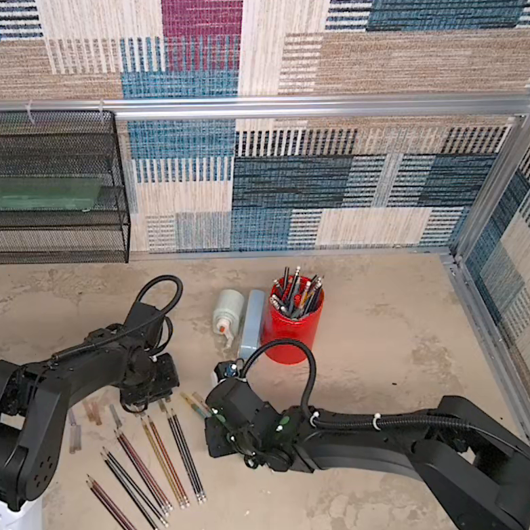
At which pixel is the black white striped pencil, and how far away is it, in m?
(112, 468), 0.901 m
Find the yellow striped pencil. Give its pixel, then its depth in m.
(146, 425), 0.956 m
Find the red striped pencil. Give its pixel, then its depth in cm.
(104, 494), 87.2 cm
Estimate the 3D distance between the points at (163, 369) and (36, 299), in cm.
42.0
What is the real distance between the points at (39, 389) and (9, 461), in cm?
9.8
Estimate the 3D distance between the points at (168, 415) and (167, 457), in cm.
8.5
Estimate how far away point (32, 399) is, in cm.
56.8
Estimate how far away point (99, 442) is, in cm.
93.9
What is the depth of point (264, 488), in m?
0.869
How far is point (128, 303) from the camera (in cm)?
114.4
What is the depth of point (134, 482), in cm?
88.8
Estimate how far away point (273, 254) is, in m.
1.265
